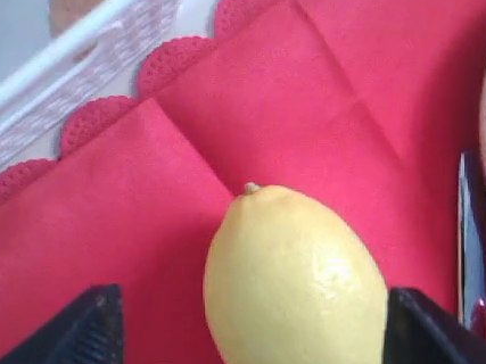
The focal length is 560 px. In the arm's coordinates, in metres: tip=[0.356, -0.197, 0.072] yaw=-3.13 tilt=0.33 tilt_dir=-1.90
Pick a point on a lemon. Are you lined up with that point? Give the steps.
Lemon: at (296, 288)
Going straight down, the gripper lands at: (243, 282)
Error right in the picture ~ 0.015 m
Error up in the picture ~ 0.000 m
Picture right, in the arm's axes = (cos(yaw), sin(yaw)) = (cos(-3.13), sin(-3.13)) = (-1.000, -0.012)
Picture up, in the arm's axes = (-sin(yaw), cos(yaw)) = (0.012, -1.000)
Move = error right * picture right + error up * picture up = 0.015 * (-1.000, -0.012) + 0.000 * (0.012, -1.000) = (-0.015, 0.000) m
Goal = tip + move = (0.356, -0.197) + (-0.015, 0.000) = (0.341, -0.197) m
Distance to move = sqrt((-0.015)**2 + 0.000**2) = 0.015 m
Lined up (within 0.02 m)? 0.015 < 0.02, so yes
